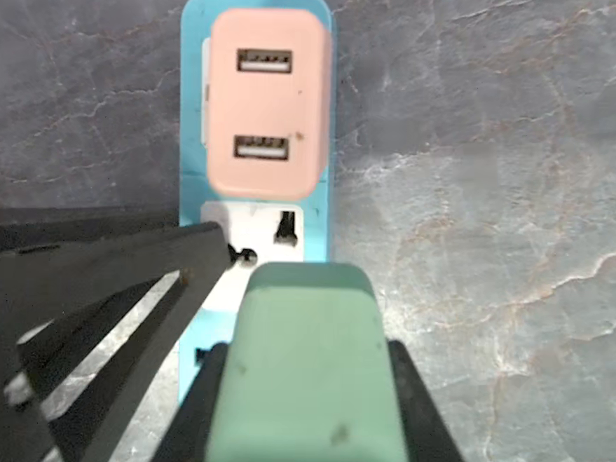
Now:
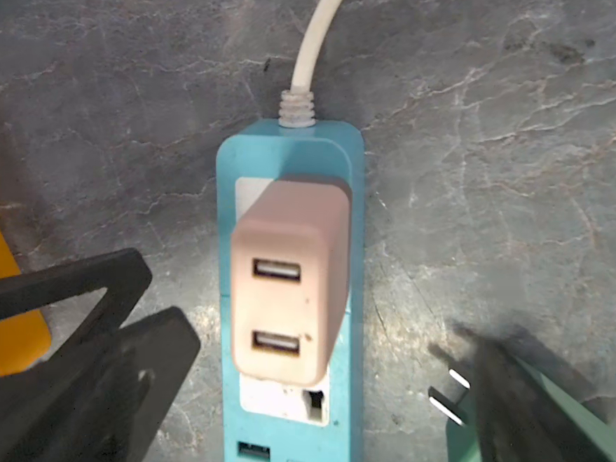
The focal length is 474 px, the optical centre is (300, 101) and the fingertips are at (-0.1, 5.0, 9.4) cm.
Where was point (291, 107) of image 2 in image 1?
out of view
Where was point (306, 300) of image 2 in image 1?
[299, 91]
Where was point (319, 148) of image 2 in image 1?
out of view
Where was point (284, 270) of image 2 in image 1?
[273, 64]
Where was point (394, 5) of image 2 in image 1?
out of view
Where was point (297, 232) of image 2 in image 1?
[289, 18]
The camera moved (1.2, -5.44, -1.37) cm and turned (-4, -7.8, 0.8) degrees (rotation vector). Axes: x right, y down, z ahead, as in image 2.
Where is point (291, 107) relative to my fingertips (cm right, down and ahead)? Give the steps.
Same point in image 1: out of view, so can't triangulate
Depth ≈ 17.3 cm
Right of the camera = (x - centre x) · depth / focal length = (291 - 300) · 17.3 / 474 = -0.3 cm
Down from the camera = (y - centre y) · depth / focal length = (107 - 101) · 17.3 / 474 = 0.2 cm
From the fingertips = (right, down, depth) - fingertips = (-0.3, 0.2, 17.3) - (-0.1, 5.0, 9.4) = (-0.2, -4.8, 7.9) cm
Would closing now pinch that exact spot? no
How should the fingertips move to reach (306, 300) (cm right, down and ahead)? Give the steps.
Same point in image 1: (299, 91)
Lens distortion: small
Without the rotation = (299, 91) rotated by (4, 7.8, -0.8) degrees = (364, 57)
Parallax in y = 57 - 300 = -243 px
Pixels from centre = 57 - 101 = -44 px
Depth = (focal length · move down - pixels from centre · move ahead) / parallax = (474 · (-5.44) - (-44) · (-1.37)) / (-243) = (-2578.56 - 60.28) / (-243) = -2638.84 / (-243) = 10.9 cm
Right of the camera ≈ 0.1 cm
Down from the camera ≈ 4.3 cm
From the fingertips = (right, down, depth) - fingertips = (0.1, 4.3, 10.9) - (-0.1, 5.0, 9.4) = (0.2, -0.7, 1.5) cm
Would closing now pinch that exact spot? no
